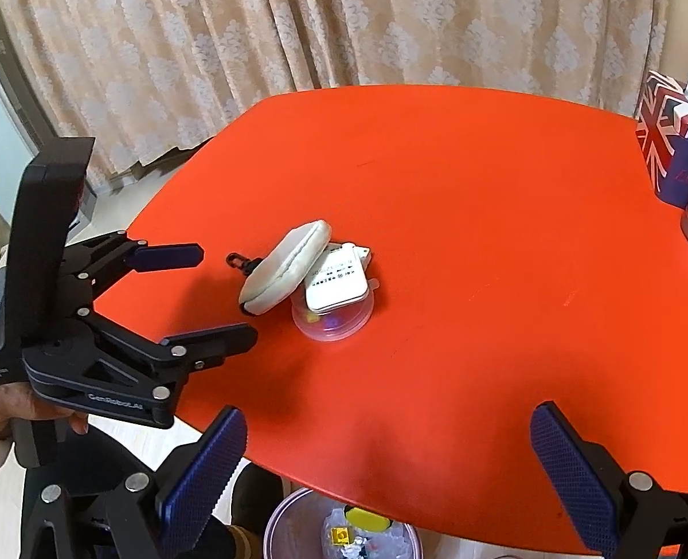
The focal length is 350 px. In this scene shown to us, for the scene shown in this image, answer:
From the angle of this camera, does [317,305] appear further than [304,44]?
No

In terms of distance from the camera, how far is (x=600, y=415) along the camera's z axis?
0.156 metres

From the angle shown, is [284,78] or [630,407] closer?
[630,407]

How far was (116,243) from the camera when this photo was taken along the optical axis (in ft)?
0.732

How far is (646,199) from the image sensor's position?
248 millimetres

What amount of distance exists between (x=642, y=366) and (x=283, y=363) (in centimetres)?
24.7

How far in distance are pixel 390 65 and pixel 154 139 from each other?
1.123 metres

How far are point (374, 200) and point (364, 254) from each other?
0.271 ft

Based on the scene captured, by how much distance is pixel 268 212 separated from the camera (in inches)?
13.82

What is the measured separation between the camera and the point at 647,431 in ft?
0.453

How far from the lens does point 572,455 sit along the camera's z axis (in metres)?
0.071

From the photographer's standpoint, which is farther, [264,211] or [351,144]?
[351,144]

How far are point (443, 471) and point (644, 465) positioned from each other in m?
0.127

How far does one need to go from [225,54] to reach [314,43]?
32.1cm

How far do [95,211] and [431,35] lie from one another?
2060 mm

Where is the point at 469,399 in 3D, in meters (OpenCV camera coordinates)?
(0.073, 0.070, 0.189)

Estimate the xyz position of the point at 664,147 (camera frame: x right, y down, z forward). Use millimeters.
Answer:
(306, -143, 221)

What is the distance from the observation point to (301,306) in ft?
0.777

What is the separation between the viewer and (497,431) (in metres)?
0.172

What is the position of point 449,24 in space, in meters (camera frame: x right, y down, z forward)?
(0.299, -0.824, 0.870)

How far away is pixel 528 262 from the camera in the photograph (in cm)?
23.8

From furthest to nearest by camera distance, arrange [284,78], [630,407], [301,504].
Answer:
[284,78] > [301,504] > [630,407]

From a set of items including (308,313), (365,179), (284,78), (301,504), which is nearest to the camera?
(308,313)
